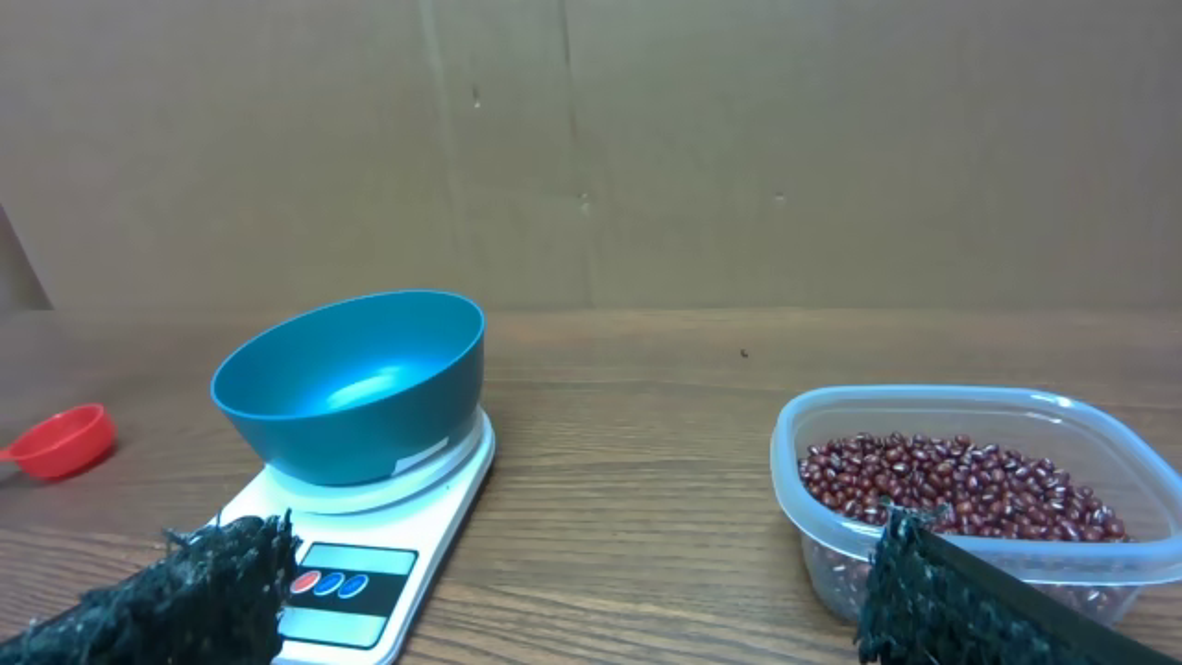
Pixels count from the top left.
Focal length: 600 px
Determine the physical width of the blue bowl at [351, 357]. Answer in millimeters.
139 millimeters

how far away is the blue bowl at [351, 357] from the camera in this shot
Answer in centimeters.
44.6 centimeters

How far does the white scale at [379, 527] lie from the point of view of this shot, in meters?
0.341 meters

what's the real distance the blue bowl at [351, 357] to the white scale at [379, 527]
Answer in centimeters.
15.0 centimeters

